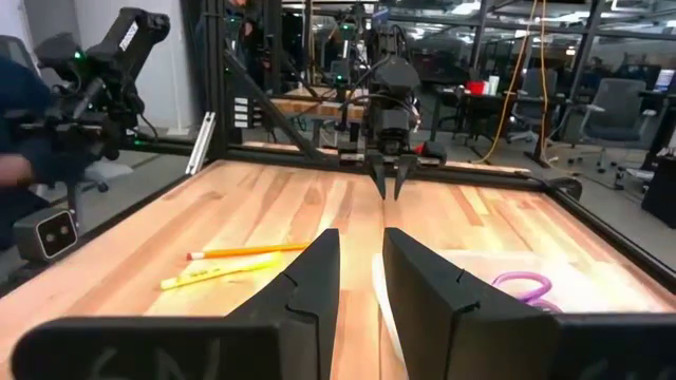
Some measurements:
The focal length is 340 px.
1. What distance is pixel (508, 69) from the camera at? I need it in cm. Return JSON.
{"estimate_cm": 386.6}
2. How far from the camera would you say pixel (116, 349) is? I need it in cm. Return JSON.
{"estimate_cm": 3.3}
3. Is pixel (464, 111) set back farther from the camera than pixel (625, 301)? Return JSON.
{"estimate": true}
4. Where along the depth axis is pixel (187, 361), counting from the camera? I need it in cm. Return JSON.
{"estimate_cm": 3.4}
5. Give the depth of pixel (539, 58) relative to the camera. I need it in cm. Return JSON.
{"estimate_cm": 378.9}
6. From where this photo was taken, how far away is pixel (532, 210)? I need it in cm. Return JSON.
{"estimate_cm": 63.7}
